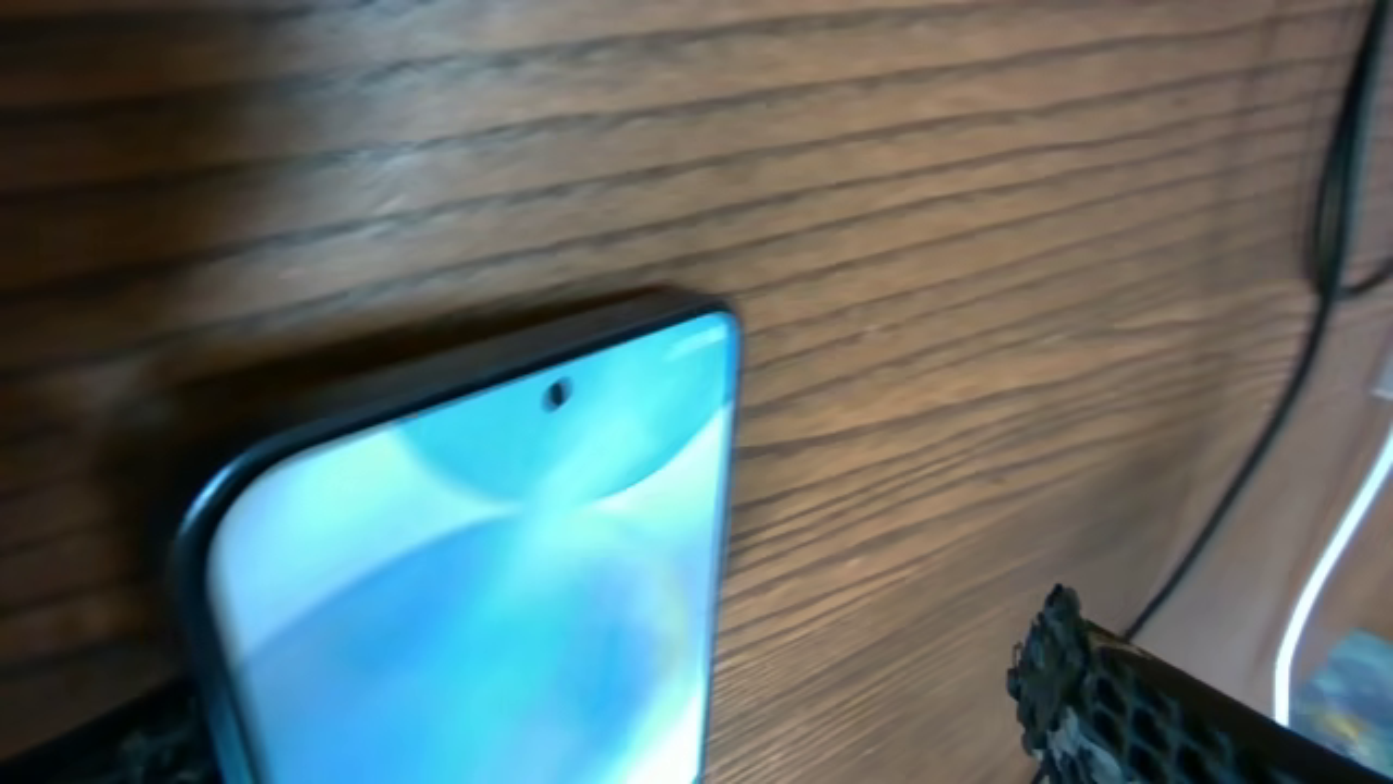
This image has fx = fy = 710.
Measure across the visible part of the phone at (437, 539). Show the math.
Physical size ≈ 7.3 cm
Edge pixels: (179, 539), (723, 539)
Size in the image = 723 − 179 = 544 px
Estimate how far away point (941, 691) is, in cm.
21.3
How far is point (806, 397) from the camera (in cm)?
13.1
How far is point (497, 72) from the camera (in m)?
0.08
